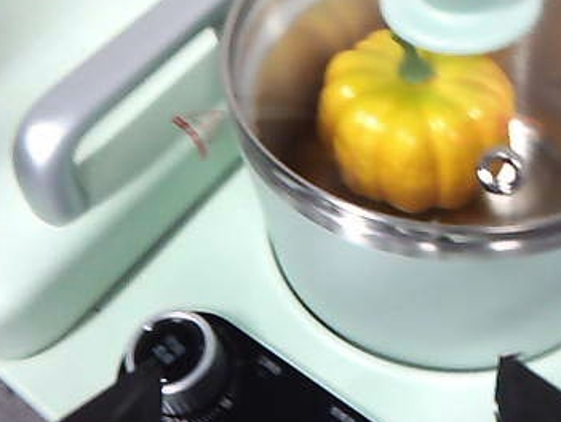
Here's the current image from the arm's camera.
Along the viewing direction, how far away is the pumpkin seen at 417,127, in centimeters? 27.1 centimeters or so.
What's the distance to pixel 334,207 from the camera position, in centimeters? About 20.8 centimeters.
Looking at this photo, would you say pixel 374,222 is nearer to the camera than pixel 427,387? Answer yes or no. yes
Which of these is closer to the viewer: pixel 131,374 or pixel 371,232? Pixel 131,374, I think.
I'm wondering how far the pumpkin seen at 417,127 is from pixel 131,374. [centimeters] About 18.2 centimeters apart.
